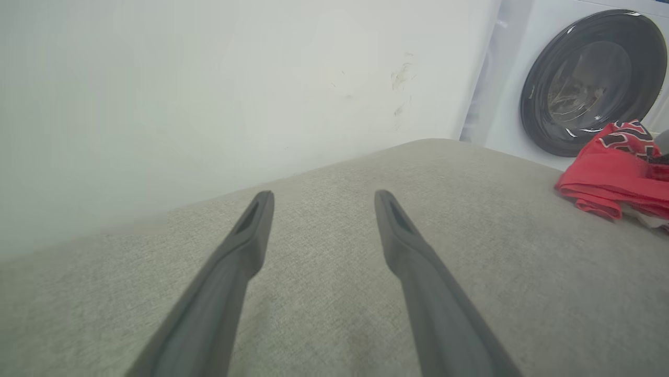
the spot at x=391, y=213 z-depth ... 0.089 m
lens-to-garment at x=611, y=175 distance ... 0.293 m
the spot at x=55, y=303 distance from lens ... 0.148 m
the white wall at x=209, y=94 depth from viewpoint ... 0.382 m
